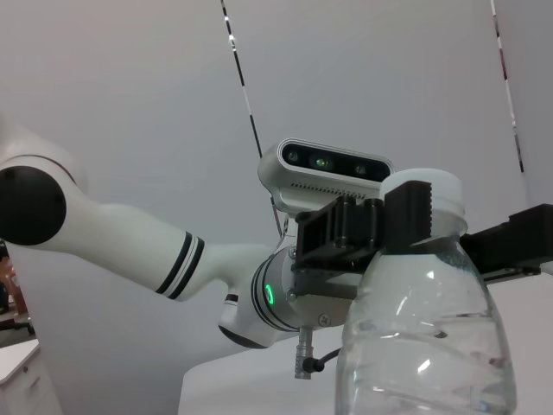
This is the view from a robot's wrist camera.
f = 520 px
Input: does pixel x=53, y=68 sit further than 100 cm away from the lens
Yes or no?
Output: no
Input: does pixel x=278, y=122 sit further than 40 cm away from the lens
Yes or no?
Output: yes
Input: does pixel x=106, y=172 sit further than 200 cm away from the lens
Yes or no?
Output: no
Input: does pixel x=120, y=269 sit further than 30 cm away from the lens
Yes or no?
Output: yes
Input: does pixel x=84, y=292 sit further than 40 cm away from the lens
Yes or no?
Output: yes
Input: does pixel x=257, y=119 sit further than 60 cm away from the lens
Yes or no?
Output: yes
